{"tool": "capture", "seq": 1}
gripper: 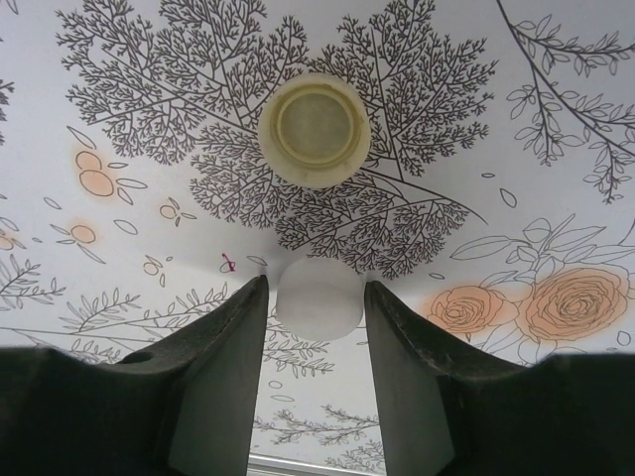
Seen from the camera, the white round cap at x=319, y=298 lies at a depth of 0.137 m.
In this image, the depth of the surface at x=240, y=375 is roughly 0.095 m.
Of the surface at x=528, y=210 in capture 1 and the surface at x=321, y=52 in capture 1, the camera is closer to the surface at x=321, y=52 in capture 1.
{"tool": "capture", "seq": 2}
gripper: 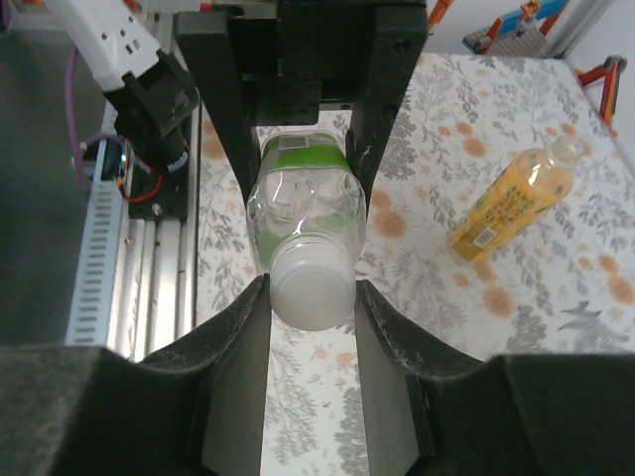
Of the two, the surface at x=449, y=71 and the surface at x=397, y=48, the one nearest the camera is the surface at x=397, y=48.
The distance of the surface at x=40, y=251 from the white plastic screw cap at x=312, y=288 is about 0.448 m.
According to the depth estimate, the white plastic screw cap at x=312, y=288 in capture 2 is 0.140 m from the camera.
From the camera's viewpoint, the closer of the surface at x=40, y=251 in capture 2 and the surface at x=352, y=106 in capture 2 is the surface at x=352, y=106 in capture 2.
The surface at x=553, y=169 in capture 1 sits 0.119 m from the camera.
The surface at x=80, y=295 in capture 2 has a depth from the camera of 0.435 m.
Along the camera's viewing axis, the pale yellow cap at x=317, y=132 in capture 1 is 0.115 m out.
